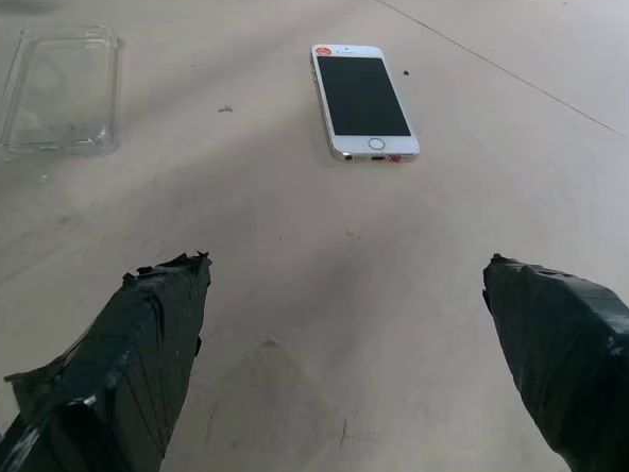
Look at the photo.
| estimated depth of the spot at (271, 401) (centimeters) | 16.1 |
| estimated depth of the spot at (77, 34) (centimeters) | 29.9 |
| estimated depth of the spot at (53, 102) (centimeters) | 25.3 |
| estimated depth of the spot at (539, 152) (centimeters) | 27.0 |
